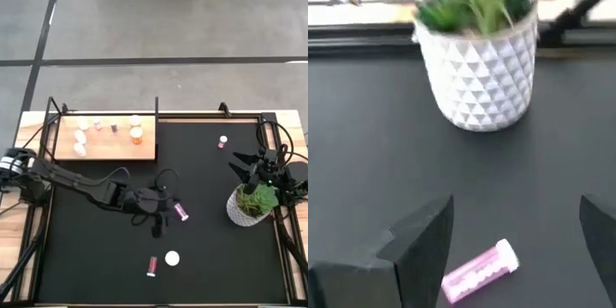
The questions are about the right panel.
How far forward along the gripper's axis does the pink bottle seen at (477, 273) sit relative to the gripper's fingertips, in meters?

It's 0.091 meters.

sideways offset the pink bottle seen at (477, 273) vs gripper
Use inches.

Estimate: 0.9 inches left.

